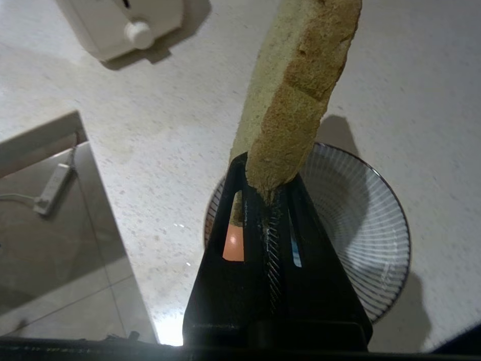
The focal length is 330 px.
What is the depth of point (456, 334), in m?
0.287
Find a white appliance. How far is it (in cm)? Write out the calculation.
Location: (117, 23)
Edge pixels: (72, 28), (176, 28)
Apparent size = 176 - 72 = 104 px
Actual size ≈ 12.4 cm
Distance from the camera = focal length * actual size / apparent size = 330 * 12.4 / 104 = 39.3 cm
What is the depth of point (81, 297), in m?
0.315
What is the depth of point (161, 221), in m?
0.348
